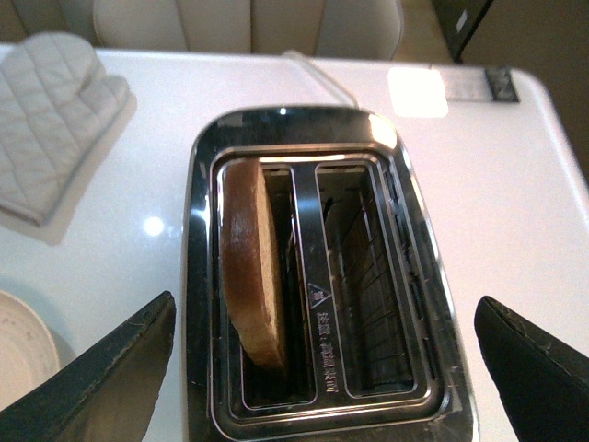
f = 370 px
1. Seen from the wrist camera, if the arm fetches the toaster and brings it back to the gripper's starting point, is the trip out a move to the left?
no
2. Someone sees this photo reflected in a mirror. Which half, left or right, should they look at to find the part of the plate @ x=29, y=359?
right
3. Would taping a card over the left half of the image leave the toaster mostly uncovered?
yes
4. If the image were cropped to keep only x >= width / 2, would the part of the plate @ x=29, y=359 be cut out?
yes
